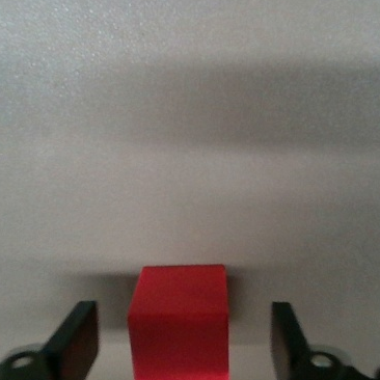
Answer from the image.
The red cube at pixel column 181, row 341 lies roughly 29 millimetres from the fingertips.
